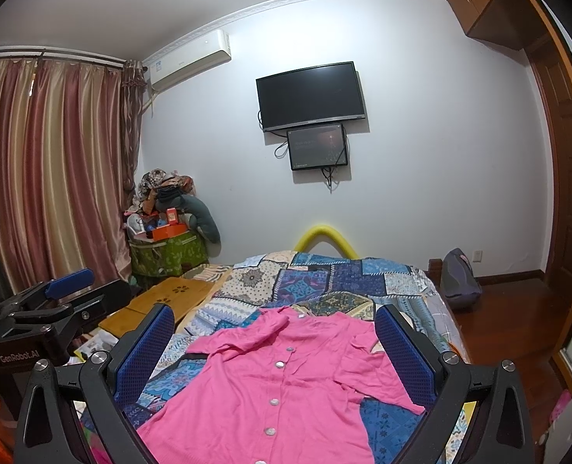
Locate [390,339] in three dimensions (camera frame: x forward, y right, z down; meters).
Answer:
(0.099, 0.051, 0.051)

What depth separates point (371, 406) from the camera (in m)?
0.31

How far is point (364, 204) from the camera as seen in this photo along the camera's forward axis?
1608 mm

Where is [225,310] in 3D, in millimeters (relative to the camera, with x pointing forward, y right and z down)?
(776, -208, 270)

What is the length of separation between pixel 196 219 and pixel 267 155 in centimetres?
75.6

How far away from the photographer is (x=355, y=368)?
0.39 metres

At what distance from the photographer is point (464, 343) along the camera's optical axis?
0.47m

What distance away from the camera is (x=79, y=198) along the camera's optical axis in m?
1.31

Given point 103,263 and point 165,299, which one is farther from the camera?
point 103,263

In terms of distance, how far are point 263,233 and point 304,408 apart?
63.50 inches

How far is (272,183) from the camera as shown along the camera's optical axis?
69.35 inches

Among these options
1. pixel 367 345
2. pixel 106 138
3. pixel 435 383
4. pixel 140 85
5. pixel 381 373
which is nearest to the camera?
pixel 435 383

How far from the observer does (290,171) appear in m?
1.70

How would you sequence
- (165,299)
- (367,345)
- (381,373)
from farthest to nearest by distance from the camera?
(165,299) → (367,345) → (381,373)

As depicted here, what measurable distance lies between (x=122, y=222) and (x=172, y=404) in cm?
197.3

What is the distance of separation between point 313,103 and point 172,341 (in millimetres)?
1566

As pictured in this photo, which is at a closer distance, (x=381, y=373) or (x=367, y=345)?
(x=381, y=373)

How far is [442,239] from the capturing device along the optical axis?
1.50 m

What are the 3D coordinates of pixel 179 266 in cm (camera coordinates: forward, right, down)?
(165.6, -79.1, 25.1)

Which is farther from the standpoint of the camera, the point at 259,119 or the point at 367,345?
the point at 259,119

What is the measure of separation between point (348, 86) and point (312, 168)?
0.64 m

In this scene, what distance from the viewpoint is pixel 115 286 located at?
0.398ft

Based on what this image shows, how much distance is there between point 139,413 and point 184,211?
5.559ft
